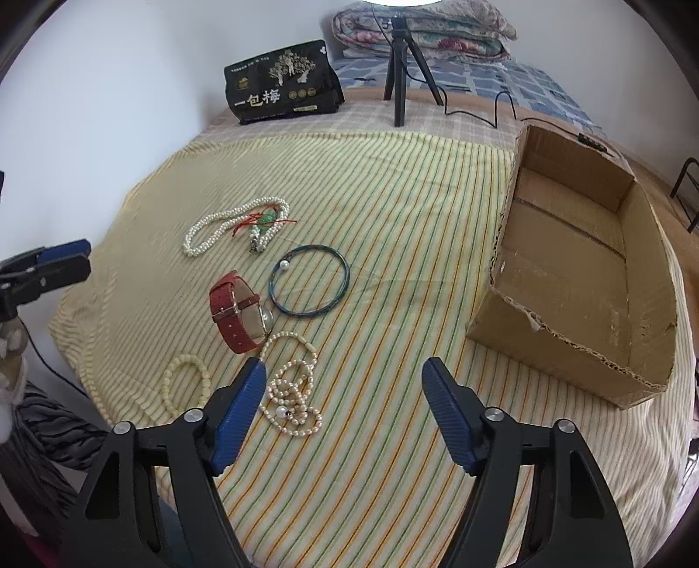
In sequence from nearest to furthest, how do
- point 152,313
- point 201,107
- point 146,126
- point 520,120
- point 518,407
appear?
1. point 518,407
2. point 152,313
3. point 520,120
4. point 146,126
5. point 201,107

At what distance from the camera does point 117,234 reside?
1.157ft

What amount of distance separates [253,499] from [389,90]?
622 mm

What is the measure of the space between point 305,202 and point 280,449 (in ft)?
0.770

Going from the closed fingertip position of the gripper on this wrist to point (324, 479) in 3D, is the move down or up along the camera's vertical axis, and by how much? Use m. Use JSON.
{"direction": "down", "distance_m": 0.084}

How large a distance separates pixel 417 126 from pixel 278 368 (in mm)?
378

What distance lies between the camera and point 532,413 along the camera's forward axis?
135 millimetres

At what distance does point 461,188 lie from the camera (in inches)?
9.94

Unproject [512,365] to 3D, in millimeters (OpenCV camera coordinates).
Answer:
(118, 52, 156)

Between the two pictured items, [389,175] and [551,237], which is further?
[389,175]

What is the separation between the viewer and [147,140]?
401 mm

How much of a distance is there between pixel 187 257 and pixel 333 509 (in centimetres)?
28.7

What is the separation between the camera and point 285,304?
8.51 inches

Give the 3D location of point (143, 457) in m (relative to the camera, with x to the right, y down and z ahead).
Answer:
(-0.061, 0.051, 0.053)

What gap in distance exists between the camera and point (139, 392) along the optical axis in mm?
192

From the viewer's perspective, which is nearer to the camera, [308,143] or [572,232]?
[572,232]

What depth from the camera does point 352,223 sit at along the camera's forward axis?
0.811 feet

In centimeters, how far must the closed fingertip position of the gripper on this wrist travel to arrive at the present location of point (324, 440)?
6.8

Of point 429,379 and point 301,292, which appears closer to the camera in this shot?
point 429,379

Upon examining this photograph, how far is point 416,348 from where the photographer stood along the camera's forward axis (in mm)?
177

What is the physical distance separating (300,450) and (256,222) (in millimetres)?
224

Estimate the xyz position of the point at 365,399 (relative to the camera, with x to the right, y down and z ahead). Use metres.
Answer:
(0.014, 0.071, 0.167)

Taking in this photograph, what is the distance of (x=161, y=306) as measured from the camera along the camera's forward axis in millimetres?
243

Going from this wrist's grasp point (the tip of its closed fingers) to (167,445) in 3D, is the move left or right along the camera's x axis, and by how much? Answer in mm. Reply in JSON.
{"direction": "left", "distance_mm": 50}

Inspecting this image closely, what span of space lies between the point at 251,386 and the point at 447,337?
0.137 m

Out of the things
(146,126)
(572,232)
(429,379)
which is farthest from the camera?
(146,126)

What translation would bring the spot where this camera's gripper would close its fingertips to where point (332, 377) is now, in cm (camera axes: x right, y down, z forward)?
(-0.9, 2.3, 4.9)
